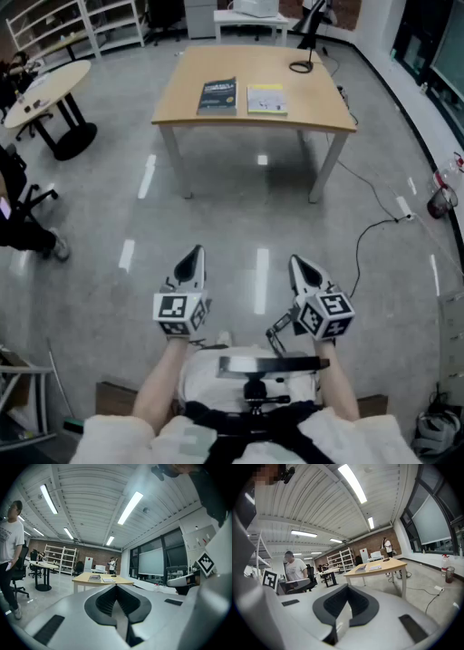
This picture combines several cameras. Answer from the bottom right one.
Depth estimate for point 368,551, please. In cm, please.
Looks like 451.8 centimeters.
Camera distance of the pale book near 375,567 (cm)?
I'd estimate 83.2 centimeters.
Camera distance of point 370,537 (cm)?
I'd estimate 431.2 centimeters.
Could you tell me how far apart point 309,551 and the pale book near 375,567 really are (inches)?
I'd say 248.1 inches.
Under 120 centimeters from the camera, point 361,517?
no
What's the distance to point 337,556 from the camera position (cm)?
I'd estimate 559.9 centimeters.
